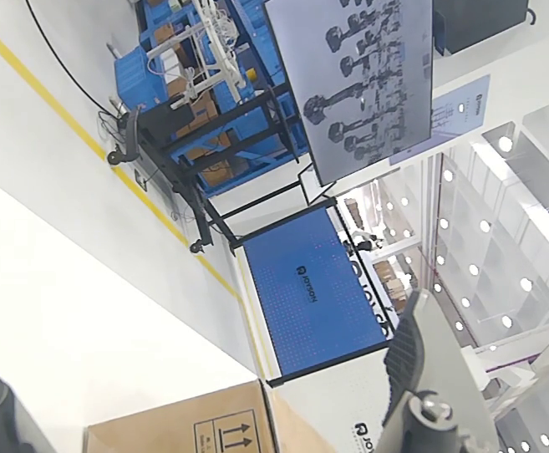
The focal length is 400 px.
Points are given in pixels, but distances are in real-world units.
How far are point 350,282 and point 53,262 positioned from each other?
10.896 ft

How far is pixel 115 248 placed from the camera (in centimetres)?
183.1

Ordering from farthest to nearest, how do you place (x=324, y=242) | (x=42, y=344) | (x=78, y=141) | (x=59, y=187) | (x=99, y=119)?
(x=324, y=242), (x=99, y=119), (x=78, y=141), (x=59, y=187), (x=42, y=344)

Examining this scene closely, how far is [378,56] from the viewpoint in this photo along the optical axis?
2.361 metres

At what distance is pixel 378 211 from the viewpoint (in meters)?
5.868

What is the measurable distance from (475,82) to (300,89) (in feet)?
6.171

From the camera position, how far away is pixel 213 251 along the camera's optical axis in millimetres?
3434

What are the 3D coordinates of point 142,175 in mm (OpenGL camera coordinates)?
(-850, 331, -2560)

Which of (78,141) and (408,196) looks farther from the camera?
(408,196)

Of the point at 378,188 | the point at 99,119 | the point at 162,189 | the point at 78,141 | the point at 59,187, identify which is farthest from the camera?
the point at 378,188

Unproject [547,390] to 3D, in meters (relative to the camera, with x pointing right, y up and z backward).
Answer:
(4.273, -2.546, -6.380)

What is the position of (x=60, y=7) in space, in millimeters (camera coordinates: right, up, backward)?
(-1311, 1358, -2439)

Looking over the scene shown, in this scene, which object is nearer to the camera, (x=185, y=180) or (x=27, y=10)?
(x=27, y=10)

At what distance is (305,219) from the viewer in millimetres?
3985

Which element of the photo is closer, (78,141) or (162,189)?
(78,141)

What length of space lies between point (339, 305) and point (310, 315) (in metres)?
0.260

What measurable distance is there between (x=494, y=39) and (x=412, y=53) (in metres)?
1.568

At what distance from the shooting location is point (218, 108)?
292.2cm

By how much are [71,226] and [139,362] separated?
129.8cm

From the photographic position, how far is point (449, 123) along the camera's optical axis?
147.32 inches

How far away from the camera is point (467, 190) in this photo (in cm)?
590.5

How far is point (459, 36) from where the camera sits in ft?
11.097

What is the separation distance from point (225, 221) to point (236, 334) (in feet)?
4.016
